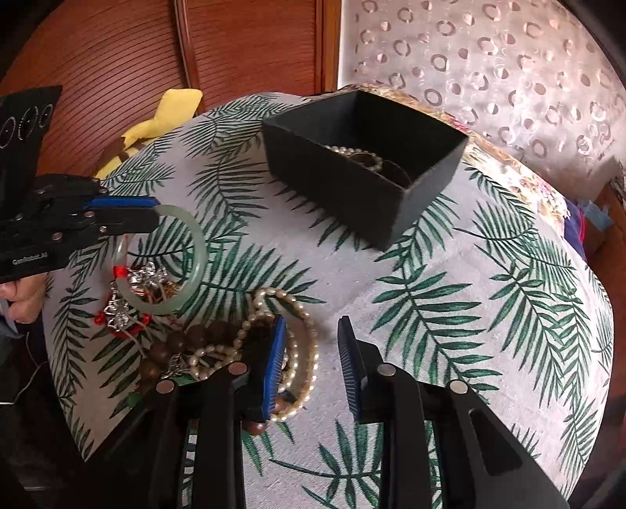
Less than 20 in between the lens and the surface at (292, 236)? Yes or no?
Yes

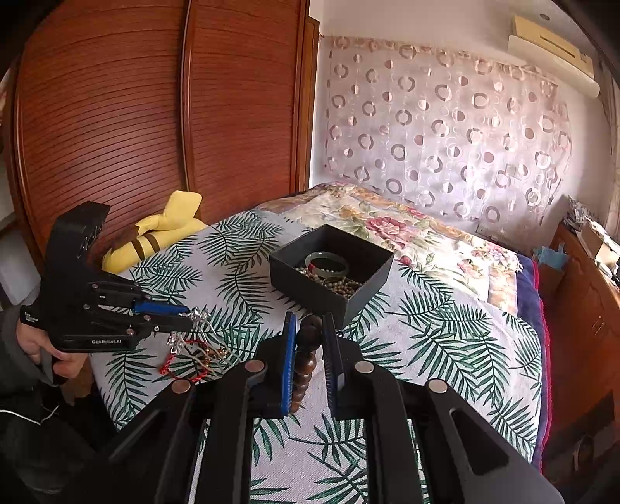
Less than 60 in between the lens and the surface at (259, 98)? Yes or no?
Yes

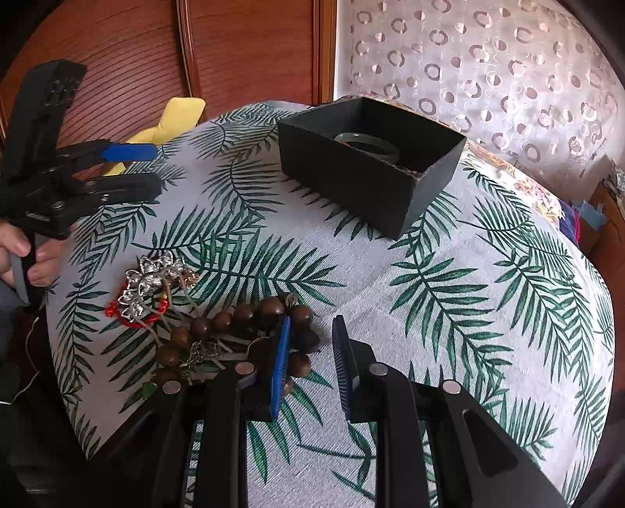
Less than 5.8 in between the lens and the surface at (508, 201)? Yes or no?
No

